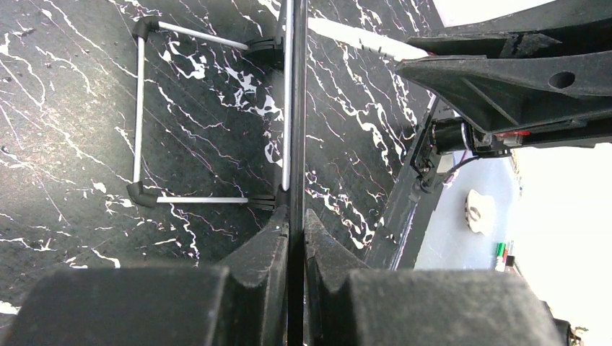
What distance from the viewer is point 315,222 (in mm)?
118

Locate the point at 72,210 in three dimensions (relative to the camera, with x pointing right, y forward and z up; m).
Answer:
(-0.162, 0.220, -0.024)

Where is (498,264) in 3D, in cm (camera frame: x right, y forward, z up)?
(51.0, 79.5, -22.7)

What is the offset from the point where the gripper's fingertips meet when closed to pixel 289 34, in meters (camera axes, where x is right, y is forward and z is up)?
(-0.002, -0.028, 0.073)

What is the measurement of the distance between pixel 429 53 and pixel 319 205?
0.230 metres

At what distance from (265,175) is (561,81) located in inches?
9.82

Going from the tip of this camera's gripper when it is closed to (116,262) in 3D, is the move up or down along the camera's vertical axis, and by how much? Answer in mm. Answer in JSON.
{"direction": "down", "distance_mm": 48}

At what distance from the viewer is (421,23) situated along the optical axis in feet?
1.946

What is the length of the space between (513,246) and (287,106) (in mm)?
1008

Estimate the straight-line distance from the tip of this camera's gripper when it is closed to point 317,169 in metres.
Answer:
0.236

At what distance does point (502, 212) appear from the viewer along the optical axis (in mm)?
843

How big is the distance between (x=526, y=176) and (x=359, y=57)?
2.676ft

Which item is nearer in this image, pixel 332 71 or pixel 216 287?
pixel 216 287

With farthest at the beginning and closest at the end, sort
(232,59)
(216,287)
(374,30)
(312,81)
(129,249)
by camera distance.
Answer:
(374,30), (312,81), (232,59), (129,249), (216,287)

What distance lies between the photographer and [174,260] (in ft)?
0.864

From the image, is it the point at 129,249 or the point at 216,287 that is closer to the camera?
the point at 216,287

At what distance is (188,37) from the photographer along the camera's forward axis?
284mm

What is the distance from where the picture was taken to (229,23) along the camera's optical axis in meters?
0.315

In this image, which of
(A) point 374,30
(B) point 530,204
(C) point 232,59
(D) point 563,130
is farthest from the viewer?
(B) point 530,204

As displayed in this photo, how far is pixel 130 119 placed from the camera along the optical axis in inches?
9.77

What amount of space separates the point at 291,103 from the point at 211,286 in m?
0.095

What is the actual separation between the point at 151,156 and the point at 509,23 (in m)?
0.260

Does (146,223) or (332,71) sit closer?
(146,223)

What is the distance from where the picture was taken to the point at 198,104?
0.287m

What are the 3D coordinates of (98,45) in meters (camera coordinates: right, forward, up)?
(-0.155, 0.236, 0.100)

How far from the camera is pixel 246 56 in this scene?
32.5 centimetres

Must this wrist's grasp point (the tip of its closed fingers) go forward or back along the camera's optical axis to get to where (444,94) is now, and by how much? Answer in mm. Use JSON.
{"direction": "forward", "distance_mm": 47}
